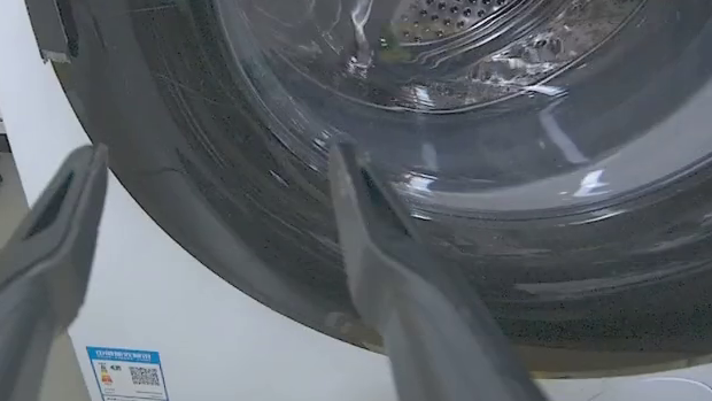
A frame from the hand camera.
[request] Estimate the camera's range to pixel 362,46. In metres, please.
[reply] 0.375 m
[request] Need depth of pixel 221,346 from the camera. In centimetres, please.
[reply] 48.3 cm
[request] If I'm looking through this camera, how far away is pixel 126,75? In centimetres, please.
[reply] 29.9 cm
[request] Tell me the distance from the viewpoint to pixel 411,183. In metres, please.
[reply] 0.398 m
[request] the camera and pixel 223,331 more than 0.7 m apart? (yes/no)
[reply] no
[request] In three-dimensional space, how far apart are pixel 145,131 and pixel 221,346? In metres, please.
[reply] 0.232 m
